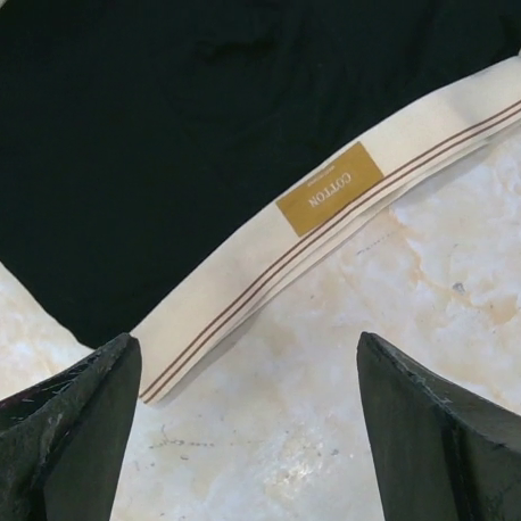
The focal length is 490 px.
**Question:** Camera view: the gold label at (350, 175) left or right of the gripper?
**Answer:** Right

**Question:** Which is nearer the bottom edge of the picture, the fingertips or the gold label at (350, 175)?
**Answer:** The fingertips

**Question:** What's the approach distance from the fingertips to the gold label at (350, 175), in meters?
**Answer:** Approximately 0.129 m

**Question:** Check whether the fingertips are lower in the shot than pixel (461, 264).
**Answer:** Yes

